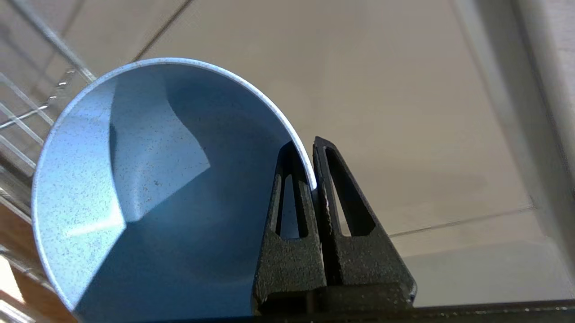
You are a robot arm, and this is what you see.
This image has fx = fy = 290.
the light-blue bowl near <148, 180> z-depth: 0.171 metres
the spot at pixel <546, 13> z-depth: 0.179 metres
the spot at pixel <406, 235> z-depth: 0.351 metres
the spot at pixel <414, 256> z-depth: 0.371 metres
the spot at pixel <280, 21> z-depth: 0.240 metres
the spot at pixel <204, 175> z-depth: 0.170 metres
